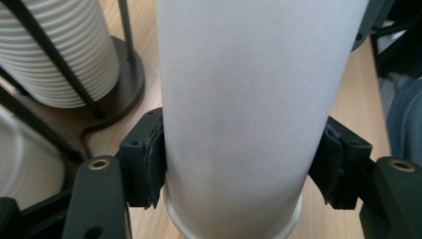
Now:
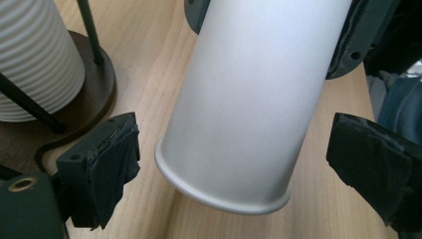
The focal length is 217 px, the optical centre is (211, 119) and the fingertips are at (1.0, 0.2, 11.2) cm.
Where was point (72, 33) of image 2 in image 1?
[113, 37]
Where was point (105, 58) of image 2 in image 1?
[137, 57]
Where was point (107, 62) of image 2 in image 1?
[138, 61]
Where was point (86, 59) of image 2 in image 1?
[121, 57]
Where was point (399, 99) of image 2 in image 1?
[408, 99]
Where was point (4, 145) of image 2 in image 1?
[56, 126]
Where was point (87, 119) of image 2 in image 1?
[121, 108]
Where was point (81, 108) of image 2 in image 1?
[116, 98]
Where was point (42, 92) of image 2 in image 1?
[89, 82]
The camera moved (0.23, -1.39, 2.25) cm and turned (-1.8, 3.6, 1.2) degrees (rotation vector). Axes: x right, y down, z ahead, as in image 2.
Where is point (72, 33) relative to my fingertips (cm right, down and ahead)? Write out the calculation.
Same point in image 1: (113, 37)
Lens distortion: small, but the parallax is too slight for a reliable depth
Depth ≈ 18.8 cm
Right of the camera ≈ -12.2 cm
Down from the camera ≈ -7.6 cm
From the fingertips = (right, down, depth) − fingertips = (-12.2, -7.6, 18.8) − (1.0, 0.2, 11.2) = (-13.2, -7.8, 7.6) cm
Would the fingertips close on that exact spot? no
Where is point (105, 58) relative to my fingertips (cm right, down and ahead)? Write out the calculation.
Same point in image 1: (137, 57)
Lens distortion: small
With the camera's turn undone = (137, 57) rotated by (1.8, -3.6, -1.2) degrees = (119, 50)
Disparity in x = 119 − 105 = 14 px
Pixels from centre = 119 − 211 = -92 px
Depth = (focal length × move right − pixels from centre × move ahead) ÷ disparity = (217 × 0.23 − (-92) × 2.25) ÷ 14 = (49.91 − (-207)) ÷ 14 = 256.91 ÷ 14 = 18.4 cm
Right of the camera = (x − centre x) × depth ÷ focal length = (105 − 211) × 18.4 ÷ 217 = -9.0 cm
Down from the camera = (y − centre y) × depth ÷ focal length = (58 − 119) × 18.4 ÷ 217 = -5.2 cm
From the fingertips = (right, down, depth) − fingertips = (-9.0, -5.2, 18.4) − (1.0, 0.2, 11.2) = (-10.0, -5.4, 7.2) cm
Would the fingertips close on that exact spot? no
